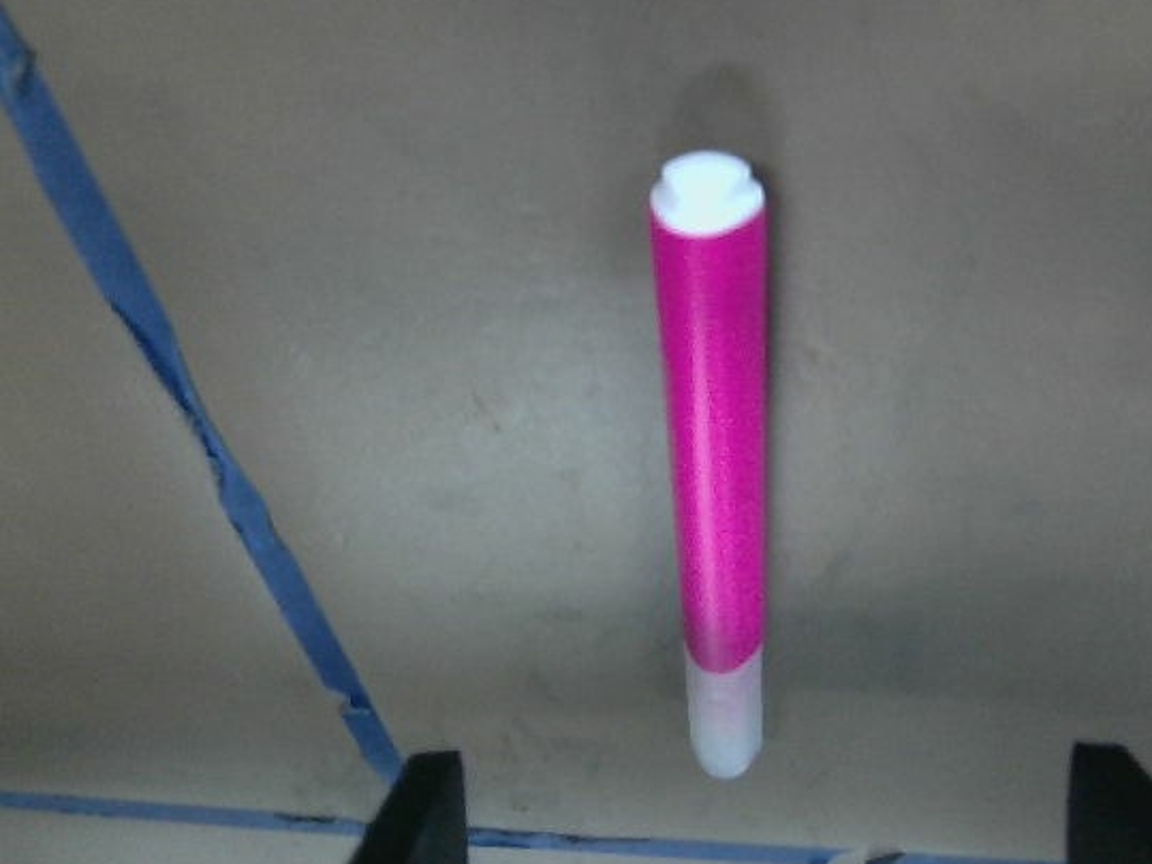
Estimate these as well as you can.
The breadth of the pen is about 0.015 m.
